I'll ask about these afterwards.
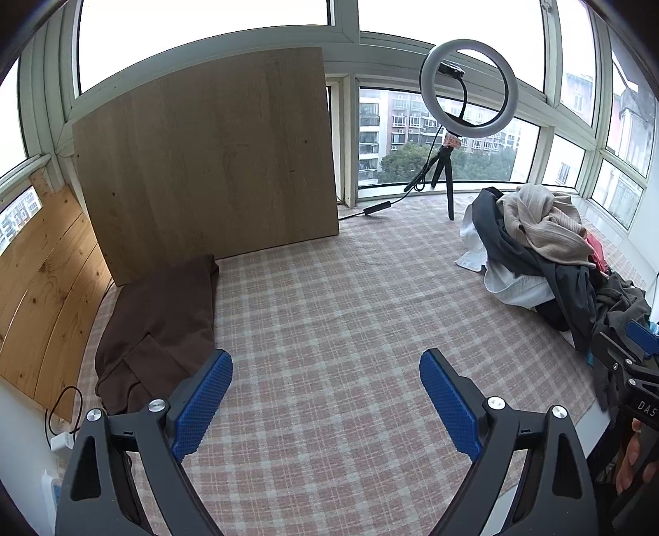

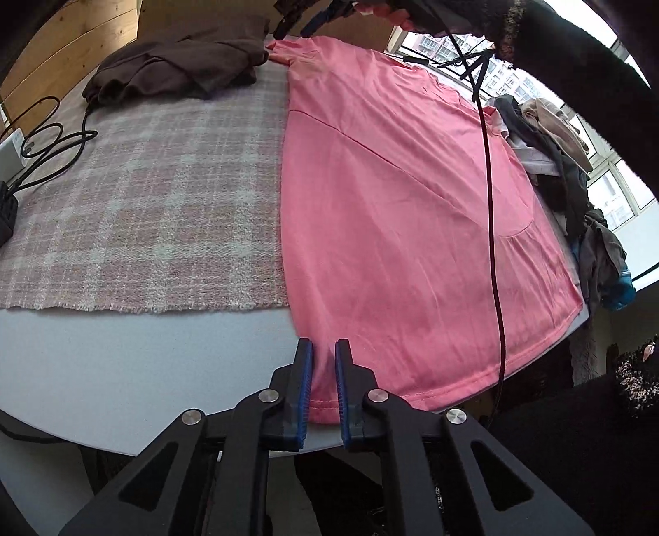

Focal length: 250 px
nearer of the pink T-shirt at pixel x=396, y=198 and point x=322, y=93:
The pink T-shirt at pixel x=396, y=198
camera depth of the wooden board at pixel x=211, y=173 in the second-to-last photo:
16.1 in
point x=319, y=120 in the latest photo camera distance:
8.1 in
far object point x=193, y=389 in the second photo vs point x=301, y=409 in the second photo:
Point x=193, y=389 in the second photo
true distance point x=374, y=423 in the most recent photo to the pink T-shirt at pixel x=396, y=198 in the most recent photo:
6.7 in
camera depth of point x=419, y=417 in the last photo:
2.7 in
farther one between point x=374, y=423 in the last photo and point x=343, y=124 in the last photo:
Point x=343, y=124 in the last photo
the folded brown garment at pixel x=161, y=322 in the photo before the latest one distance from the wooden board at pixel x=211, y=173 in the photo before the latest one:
10.9 in
